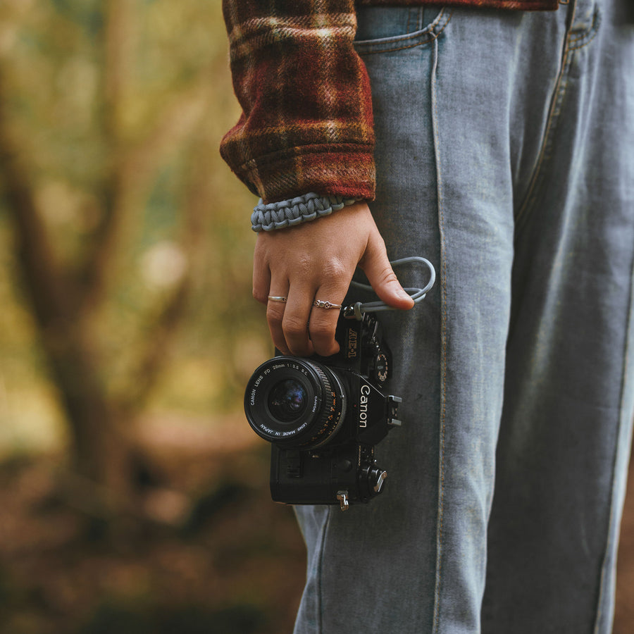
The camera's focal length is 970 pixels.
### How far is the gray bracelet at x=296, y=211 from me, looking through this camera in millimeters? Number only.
642

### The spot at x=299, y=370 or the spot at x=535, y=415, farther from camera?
spot at x=535, y=415

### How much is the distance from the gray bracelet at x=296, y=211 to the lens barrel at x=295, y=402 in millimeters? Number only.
130

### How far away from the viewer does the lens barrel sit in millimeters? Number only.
662

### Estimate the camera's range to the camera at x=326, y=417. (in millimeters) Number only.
650

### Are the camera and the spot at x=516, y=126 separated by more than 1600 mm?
No.

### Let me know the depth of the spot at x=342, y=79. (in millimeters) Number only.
650

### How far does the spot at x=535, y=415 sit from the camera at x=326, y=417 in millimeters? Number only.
230

